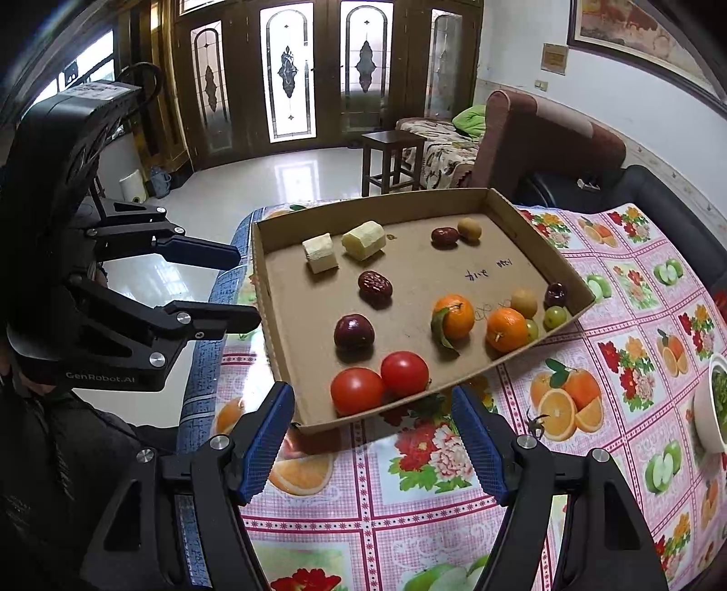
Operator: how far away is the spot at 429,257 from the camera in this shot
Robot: 28.0 cm
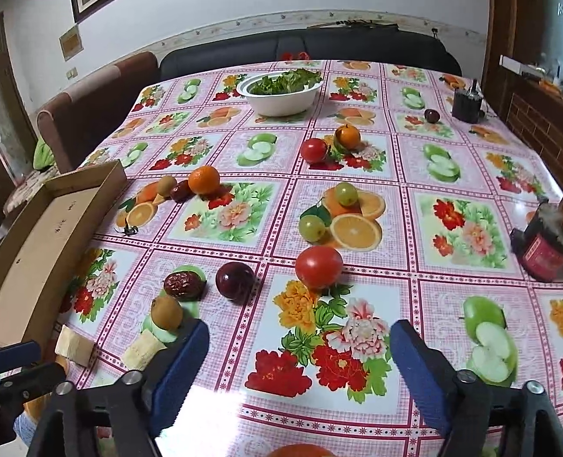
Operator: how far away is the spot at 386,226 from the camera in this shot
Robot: 23.3 cm
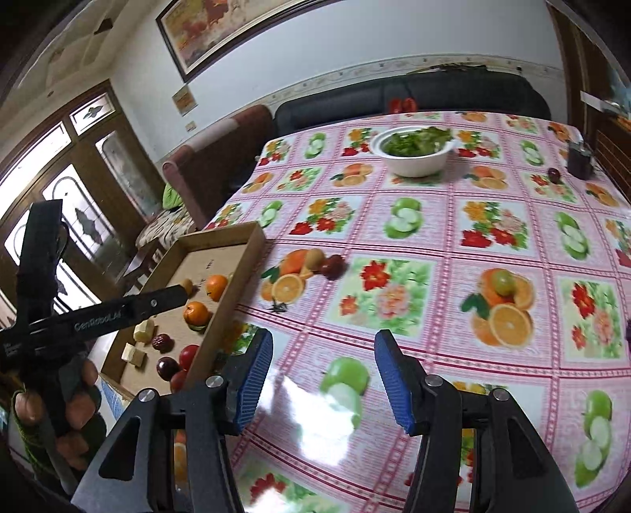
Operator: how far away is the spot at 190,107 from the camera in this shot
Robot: 178.9 cm
